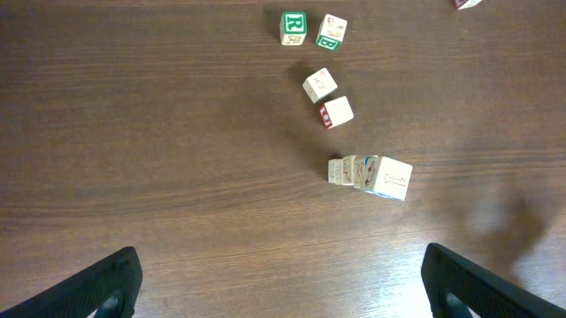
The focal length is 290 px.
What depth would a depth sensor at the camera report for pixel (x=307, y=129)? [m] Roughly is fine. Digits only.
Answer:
0.39
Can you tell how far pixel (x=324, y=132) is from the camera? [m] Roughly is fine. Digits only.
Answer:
0.39
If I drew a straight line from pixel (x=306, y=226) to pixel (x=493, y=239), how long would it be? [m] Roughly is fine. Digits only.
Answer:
0.28
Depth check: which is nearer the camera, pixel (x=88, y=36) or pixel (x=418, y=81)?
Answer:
pixel (x=88, y=36)
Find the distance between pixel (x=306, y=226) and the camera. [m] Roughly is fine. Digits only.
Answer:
0.38
